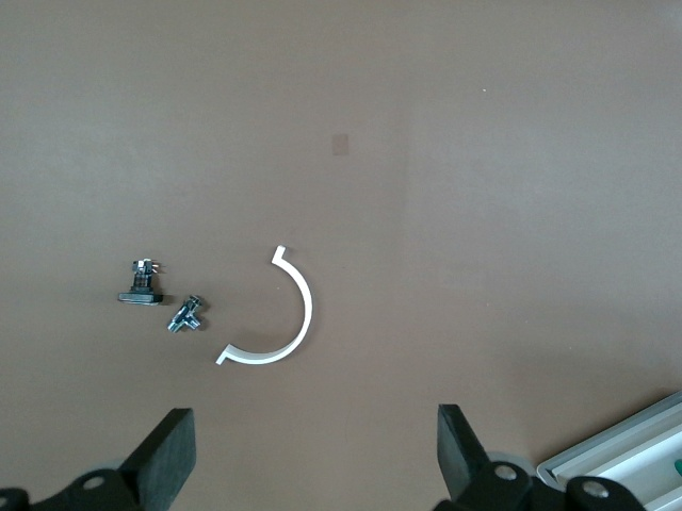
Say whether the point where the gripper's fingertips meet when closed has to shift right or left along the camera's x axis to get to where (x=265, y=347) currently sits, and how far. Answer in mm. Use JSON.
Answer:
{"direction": "left", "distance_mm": 105}

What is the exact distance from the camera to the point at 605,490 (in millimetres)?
94

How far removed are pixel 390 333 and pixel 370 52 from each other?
39.6 cm

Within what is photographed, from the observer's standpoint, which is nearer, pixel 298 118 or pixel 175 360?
pixel 298 118

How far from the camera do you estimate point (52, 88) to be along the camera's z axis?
1.873ft

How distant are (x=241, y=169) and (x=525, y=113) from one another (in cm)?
40.5

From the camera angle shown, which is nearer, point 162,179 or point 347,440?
point 162,179

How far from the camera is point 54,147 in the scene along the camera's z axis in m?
0.579

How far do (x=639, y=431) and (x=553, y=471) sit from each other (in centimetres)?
13.2

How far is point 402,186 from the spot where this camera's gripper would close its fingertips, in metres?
0.459

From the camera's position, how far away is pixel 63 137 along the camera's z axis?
0.578 m

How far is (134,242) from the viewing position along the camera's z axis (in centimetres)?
59.2

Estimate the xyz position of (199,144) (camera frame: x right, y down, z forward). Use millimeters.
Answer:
(-203, -163, 577)

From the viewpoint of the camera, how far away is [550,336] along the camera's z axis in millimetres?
603

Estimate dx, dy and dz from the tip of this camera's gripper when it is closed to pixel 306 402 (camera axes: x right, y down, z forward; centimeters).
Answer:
(-4.6, 15.1, 45.1)

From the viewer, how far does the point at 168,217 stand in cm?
58.9

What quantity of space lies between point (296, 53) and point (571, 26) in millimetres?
377

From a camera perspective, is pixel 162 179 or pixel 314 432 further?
pixel 314 432

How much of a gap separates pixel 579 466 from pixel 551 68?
565 millimetres

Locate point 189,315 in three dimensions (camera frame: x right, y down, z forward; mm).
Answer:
(-222, 80, 591)

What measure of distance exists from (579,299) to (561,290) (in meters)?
0.031

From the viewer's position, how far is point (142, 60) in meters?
0.566

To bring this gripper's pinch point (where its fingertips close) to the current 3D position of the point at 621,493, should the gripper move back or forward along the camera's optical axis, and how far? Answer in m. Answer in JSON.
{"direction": "back", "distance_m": 0.071}

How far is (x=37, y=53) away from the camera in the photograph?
566mm

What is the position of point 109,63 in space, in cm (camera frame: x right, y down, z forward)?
(-32.6, -27.3, 56.7)
